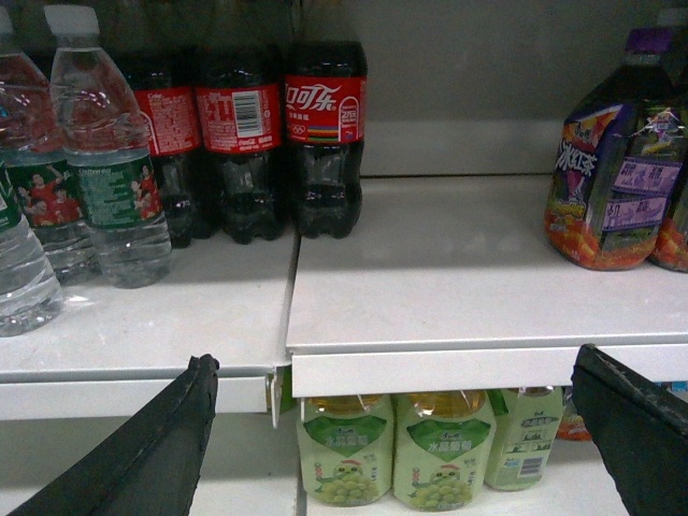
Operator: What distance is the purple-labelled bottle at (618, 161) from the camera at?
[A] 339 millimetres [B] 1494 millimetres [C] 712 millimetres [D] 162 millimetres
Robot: A
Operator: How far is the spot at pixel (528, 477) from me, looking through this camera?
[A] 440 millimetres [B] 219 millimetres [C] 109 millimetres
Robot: A
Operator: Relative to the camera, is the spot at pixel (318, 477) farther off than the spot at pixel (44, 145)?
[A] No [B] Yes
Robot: B
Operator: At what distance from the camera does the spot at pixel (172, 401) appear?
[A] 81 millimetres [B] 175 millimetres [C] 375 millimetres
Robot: A
